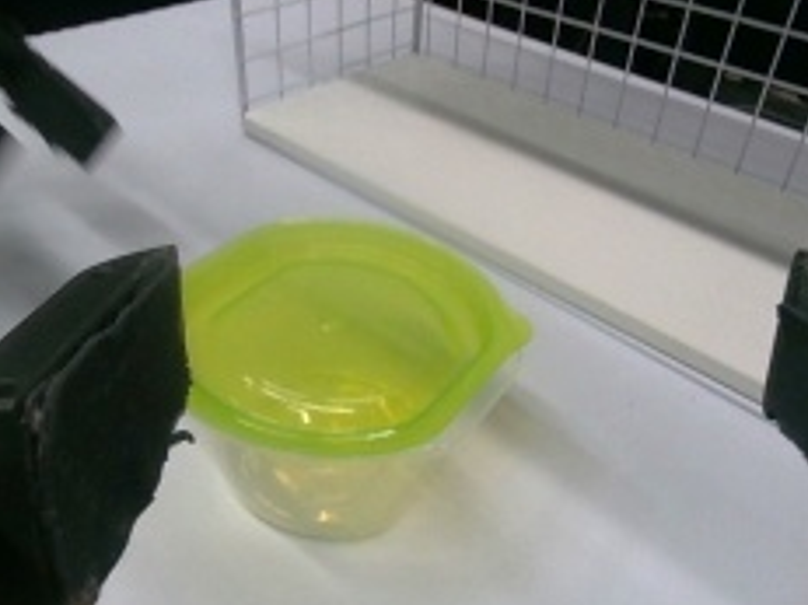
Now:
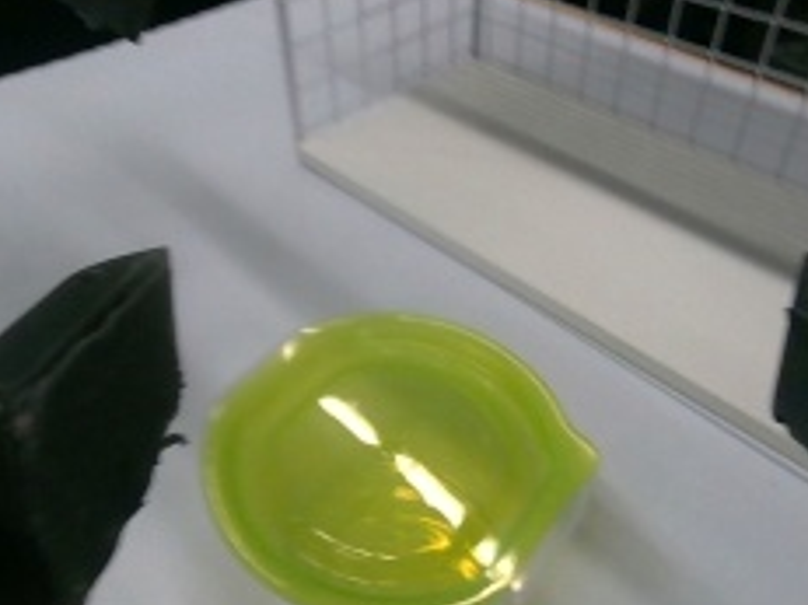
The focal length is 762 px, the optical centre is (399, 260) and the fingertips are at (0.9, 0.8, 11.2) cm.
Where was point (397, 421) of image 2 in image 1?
[341, 306]
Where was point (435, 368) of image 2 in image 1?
[378, 265]
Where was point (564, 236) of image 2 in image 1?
[501, 196]
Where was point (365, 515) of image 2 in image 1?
[308, 376]
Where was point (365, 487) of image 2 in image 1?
[307, 352]
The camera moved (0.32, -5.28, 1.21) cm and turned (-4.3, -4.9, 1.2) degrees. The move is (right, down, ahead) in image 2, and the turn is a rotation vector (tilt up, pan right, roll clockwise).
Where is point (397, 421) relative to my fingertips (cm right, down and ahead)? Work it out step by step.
In image 1: (341, 306)
Lens distortion: small
Corrected for the turn = (341, 306) rotated by (4.3, 4.9, -1.2) degrees = (407, 249)
Disparity in y = 249 − 421 = -172 px
Pixels from centre = 249 − 260 = -11 px
Depth = (focal length × move down − pixels from centre × move ahead) ÷ disparity = (762 × (-5.28) − (-11) × 1.21) ÷ (-172) = (-4023.36 − (-13.31)) ÷ (-172) = -4010.05 ÷ (-172) = 23.3 cm
Right of the camera = (x − centre x) × depth ÷ focal length = (397 − 399) × 23.3 ÷ 762 = -0.1 cm
Down from the camera = (y − centre y) × depth ÷ focal length = (421 − 260) × 23.3 ÷ 762 = 4.9 cm
From the fingertips = (right, down, depth) − fingertips = (-0.1, 4.9, 23.3) − (0.9, 0.8, 11.2) = (-1.0, 4.1, 12.1) cm
If I closed now, would that point be between the fingertips? no
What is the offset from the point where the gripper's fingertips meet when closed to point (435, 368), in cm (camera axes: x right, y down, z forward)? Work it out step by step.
In image 1: (378, 265)
Lens distortion: small
Corrected for the turn = (378, 265) rotated by (4.3, 4.9, -1.2) degrees = (443, 207)
Disparity in y = 207 − 368 = -161 px
Pixels from centre = 207 − 260 = -53 px
Depth = (focal length × move down − pixels from centre × move ahead) ÷ disparity = (762 × (-5.28) − (-53) × 1.21) ÷ (-161) = (-4023.36 − (-64.13)) ÷ (-161) = -3959.23 ÷ (-161) = 24.6 cm
Right of the camera = (x − centre x) × depth ÷ focal length = (435 − 399) × 24.6 ÷ 762 = 1.2 cm
Down from the camera = (y − centre y) × depth ÷ focal length = (368 − 260) × 24.6 ÷ 762 = 3.5 cm
From the fingertips = (right, down, depth) − fingertips = (1.2, 3.5, 24.6) − (0.9, 0.8, 11.2) = (0.3, 2.7, 13.4) cm
If I closed now, would that point be between the fingertips? no
